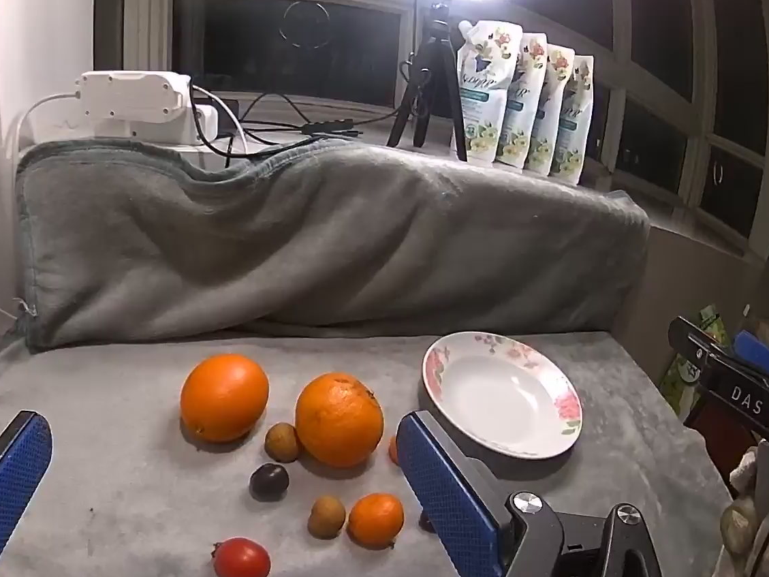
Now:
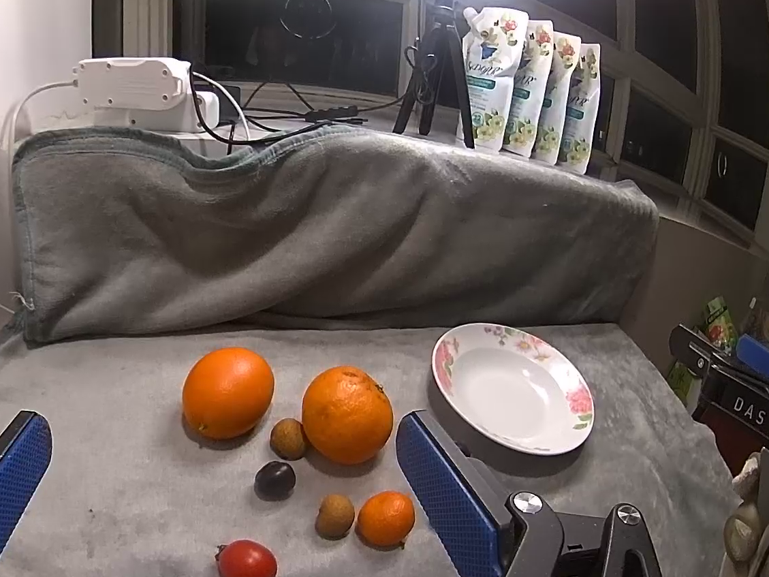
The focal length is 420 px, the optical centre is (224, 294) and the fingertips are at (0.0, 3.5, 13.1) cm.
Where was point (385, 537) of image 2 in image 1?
[375, 537]
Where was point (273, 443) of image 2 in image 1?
[267, 446]
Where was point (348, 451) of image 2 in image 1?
[340, 455]
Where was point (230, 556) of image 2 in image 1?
[226, 553]
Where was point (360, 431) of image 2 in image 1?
[351, 435]
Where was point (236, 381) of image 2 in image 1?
[232, 386]
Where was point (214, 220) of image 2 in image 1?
[212, 231]
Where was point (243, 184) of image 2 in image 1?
[240, 196]
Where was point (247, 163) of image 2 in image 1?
[244, 176]
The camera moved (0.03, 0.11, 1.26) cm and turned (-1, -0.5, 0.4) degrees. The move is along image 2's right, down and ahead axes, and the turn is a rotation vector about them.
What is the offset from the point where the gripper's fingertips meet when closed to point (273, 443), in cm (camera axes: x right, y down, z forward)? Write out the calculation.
Same point in image 1: (267, 446)
Lens distortion: small
Without the rotation = (267, 446) rotated by (1, 0.5, -0.4) degrees = (271, 438)
Disparity in y = 438 - 443 = -5 px, too small to triangulate
Depth ≈ 29.5 cm
Right of the camera ≈ 3.6 cm
Down from the camera ≈ 11.0 cm
From the fingertips = (right, down, depth) - fingertips = (3.6, 11.0, 29.5) - (0.0, 3.5, 13.1) = (3.6, 7.5, 16.4) cm
Between the fingers? no
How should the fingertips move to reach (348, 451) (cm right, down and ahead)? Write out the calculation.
Same point in image 1: (340, 455)
Lens distortion: too large to triangulate
Depth ≈ 26.1 cm
Right of the camera ≈ 8.4 cm
Down from the camera ≈ 10.7 cm
From the fingertips = (right, down, depth) - fingertips = (8.4, 10.7, 26.1) - (0.0, 3.5, 13.1) = (8.4, 7.2, 13.0) cm
Between the fingers? no
